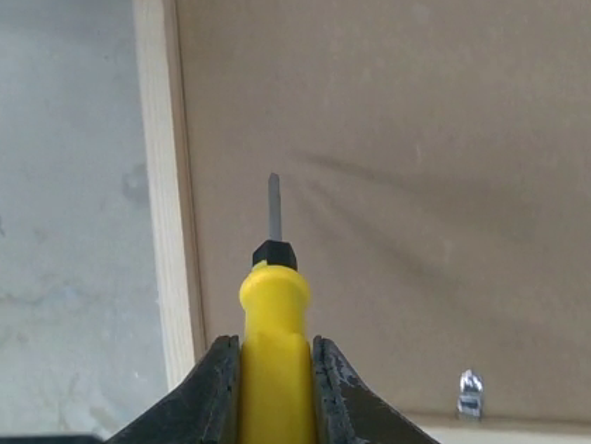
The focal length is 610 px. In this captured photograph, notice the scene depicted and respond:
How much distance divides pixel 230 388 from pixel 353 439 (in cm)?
2.9

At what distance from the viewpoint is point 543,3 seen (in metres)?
0.208

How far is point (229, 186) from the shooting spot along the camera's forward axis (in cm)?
26.3

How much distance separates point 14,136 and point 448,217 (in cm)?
21.2

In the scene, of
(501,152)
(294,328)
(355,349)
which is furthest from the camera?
(355,349)

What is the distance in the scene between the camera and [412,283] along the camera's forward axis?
0.241m

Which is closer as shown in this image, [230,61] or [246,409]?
[246,409]

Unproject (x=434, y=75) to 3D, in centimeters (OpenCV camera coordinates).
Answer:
(5.1, -5.3, 22.6)

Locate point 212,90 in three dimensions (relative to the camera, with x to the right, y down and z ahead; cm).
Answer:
(-3.5, -5.6, 26.2)

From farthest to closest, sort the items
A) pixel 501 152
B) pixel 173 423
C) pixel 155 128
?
pixel 155 128
pixel 501 152
pixel 173 423

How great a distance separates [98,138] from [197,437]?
0.744 feet

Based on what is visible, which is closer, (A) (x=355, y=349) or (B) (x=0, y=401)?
(A) (x=355, y=349)

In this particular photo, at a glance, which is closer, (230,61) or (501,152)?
(501,152)

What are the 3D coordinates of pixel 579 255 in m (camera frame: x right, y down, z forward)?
(0.101, 0.012, 0.216)

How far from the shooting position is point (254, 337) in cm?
13.9

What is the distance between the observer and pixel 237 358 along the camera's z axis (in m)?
0.124

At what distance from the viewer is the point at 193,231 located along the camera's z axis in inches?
10.73

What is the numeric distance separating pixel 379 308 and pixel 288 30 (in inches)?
4.62

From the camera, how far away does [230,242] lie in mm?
267

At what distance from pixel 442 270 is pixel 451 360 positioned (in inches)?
1.41

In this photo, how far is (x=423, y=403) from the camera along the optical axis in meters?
0.243

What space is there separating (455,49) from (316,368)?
0.147 meters

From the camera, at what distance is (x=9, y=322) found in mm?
312
